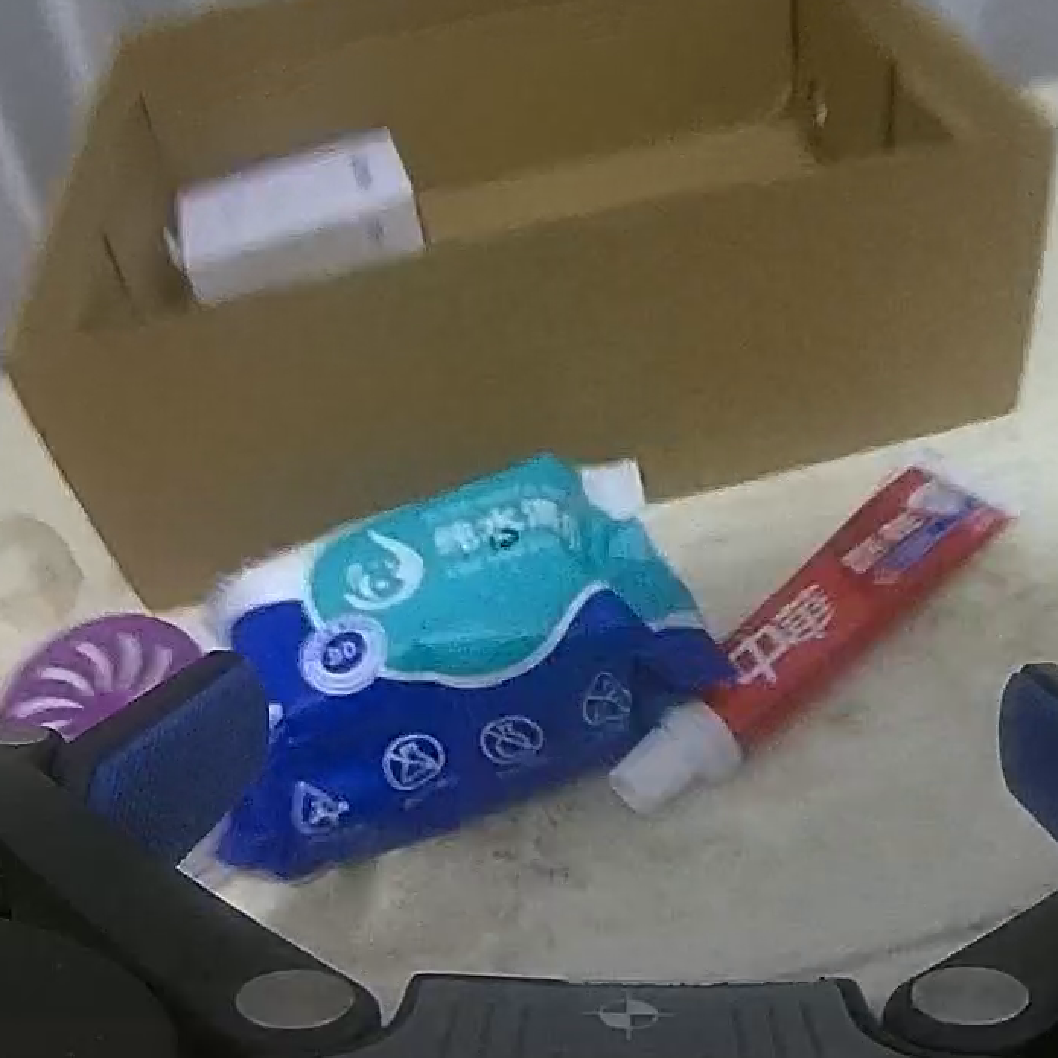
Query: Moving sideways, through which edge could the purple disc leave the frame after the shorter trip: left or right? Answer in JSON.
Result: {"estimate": "left"}
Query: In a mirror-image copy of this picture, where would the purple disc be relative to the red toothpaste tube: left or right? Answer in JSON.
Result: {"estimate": "right"}
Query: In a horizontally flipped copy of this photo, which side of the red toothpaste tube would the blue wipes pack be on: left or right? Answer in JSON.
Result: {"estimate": "right"}
